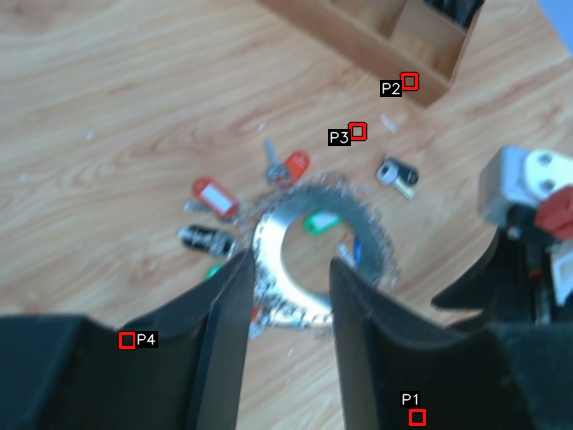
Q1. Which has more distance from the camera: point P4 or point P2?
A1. point P2

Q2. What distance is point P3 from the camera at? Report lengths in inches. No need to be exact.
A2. 16 inches

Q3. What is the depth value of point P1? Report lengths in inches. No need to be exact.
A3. 2 inches

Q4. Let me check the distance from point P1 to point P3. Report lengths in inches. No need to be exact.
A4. 15 inches

